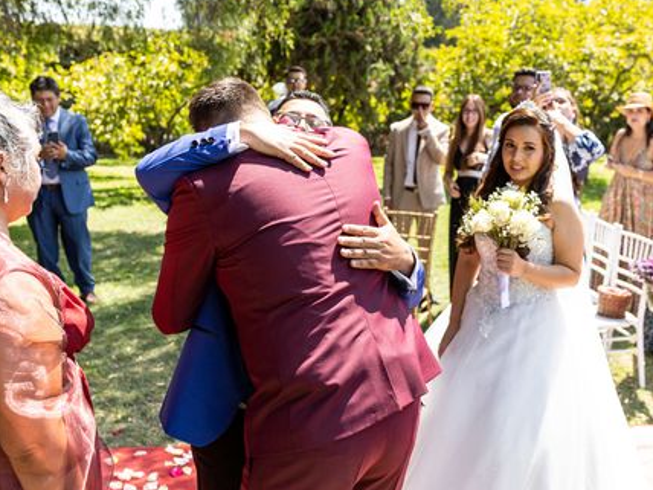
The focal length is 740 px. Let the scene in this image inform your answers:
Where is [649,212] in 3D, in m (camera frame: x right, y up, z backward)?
(3.07, 0.31, -6.78)

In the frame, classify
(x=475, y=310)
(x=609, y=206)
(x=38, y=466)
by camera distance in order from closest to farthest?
(x=38, y=466), (x=475, y=310), (x=609, y=206)

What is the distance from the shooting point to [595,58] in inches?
560

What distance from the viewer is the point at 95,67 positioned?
18.0 metres

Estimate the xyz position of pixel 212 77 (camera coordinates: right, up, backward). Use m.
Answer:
(-1.46, 2.18, -9.71)

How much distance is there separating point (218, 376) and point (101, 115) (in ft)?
56.0

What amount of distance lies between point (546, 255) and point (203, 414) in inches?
68.5

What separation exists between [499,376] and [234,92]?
1642 mm

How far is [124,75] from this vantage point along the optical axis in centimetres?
1752

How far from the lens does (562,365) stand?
304 centimetres

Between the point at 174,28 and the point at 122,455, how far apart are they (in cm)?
510

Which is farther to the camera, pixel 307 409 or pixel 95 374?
pixel 95 374

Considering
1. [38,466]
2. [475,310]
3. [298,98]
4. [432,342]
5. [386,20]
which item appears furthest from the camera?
[386,20]

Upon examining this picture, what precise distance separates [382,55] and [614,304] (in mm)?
8374

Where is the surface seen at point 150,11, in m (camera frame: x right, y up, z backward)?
(-1.82, 2.42, -7.82)

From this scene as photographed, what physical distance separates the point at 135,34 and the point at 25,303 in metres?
6.81

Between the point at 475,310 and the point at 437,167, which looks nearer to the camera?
the point at 475,310

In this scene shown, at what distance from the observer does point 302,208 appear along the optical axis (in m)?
2.03

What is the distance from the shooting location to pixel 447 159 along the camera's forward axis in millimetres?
7474

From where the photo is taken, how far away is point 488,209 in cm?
313

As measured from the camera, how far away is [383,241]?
2.12m

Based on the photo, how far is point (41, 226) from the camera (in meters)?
7.32
